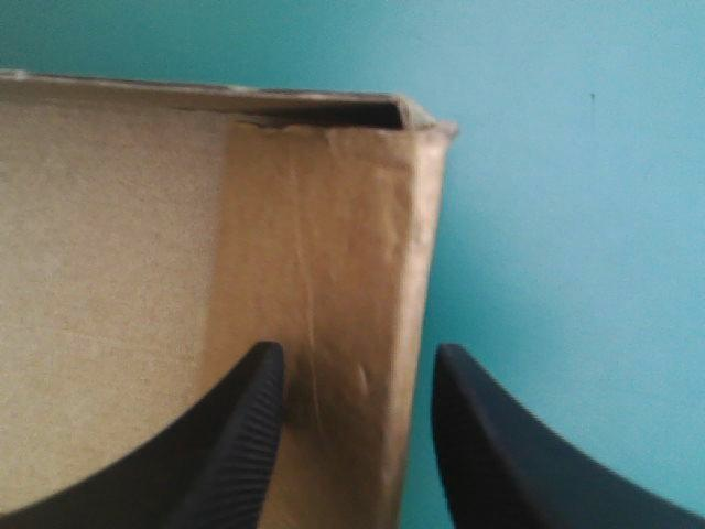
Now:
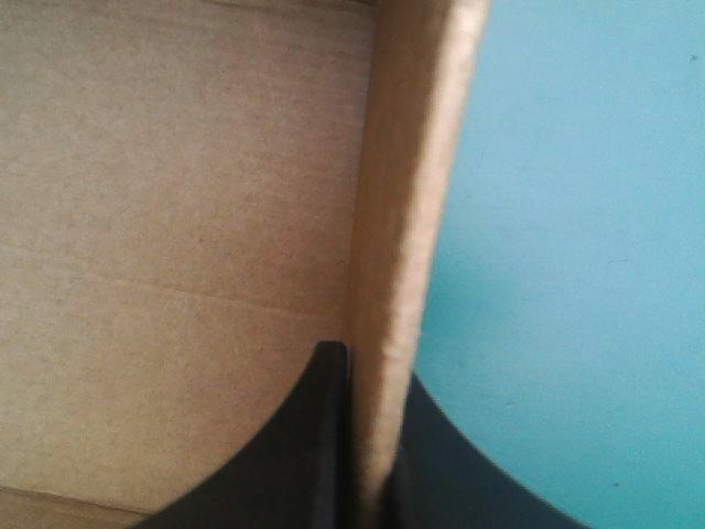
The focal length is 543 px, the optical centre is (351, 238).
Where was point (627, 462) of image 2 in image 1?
hidden
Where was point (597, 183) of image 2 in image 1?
[479, 198]
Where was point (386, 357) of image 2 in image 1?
moved
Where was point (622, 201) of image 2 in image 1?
[499, 215]
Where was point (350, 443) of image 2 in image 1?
on the gripper
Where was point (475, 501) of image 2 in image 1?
on the gripper
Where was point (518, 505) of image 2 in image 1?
on the gripper
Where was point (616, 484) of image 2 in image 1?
hidden
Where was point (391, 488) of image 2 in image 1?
on the gripper
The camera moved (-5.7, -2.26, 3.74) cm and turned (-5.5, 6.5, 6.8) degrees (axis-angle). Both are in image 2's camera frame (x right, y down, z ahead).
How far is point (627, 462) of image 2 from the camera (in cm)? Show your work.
In image 1: hidden, so can't triangulate
Depth by eye ≈ 18.6 cm
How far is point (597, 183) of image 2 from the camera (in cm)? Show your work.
In image 1: (479, 198)
Lens distortion: small
Without the rotation = (479, 198) rotated by (5.5, -6.5, -6.8) degrees = (408, 135)
Parallax in x = 408 - 597 = -189 px
Pixels from centre = 408 - 351 = 57 px
Depth = (focal length × move right - pixels from centre × move ahead) / parallax = (543 × (-5.7) - 57 × 3.74) / (-189) = (-3095.1 - 213.18) / (-189) = -3308.28 / (-189) = 17.5 cm
